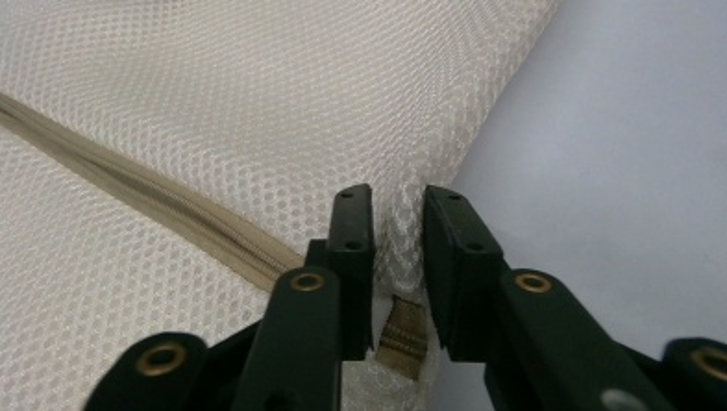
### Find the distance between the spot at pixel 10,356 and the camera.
11 cm

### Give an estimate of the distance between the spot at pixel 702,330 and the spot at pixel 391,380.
9 cm

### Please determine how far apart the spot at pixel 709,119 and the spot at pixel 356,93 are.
13 cm

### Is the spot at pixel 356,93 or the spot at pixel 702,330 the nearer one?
the spot at pixel 702,330

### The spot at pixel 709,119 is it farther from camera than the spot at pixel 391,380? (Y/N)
Y

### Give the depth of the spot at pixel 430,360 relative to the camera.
9 cm

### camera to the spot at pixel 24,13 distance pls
20 cm

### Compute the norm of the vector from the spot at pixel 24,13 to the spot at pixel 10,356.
18 cm

